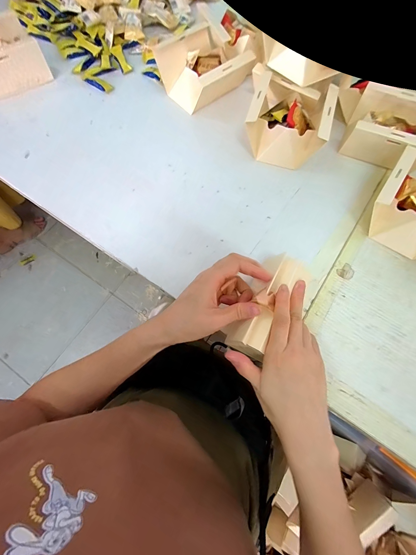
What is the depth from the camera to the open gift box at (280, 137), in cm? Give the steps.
Opposite edges: (293, 83), (276, 166)
Actual span across the line of sight ≈ 14.7 cm
Apparent span = sqrt((293 - 276)^2 + (166 - 83)^2) = 85 px
Focal length ≈ 250 px
Distance from the camera = focal length * actual span / apparent span = 250 * 14.7 / 85 = 43.2 cm
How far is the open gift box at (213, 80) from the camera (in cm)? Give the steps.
Opposite edges: (163, 86), (253, 39)
Actual span across the line of sight ≈ 19.3 cm
Apparent span = sqrt((253 - 163)^2 + (86 - 39)^2) = 102 px
Distance from the camera = focal length * actual span / apparent span = 250 * 19.3 / 102 = 47.3 cm
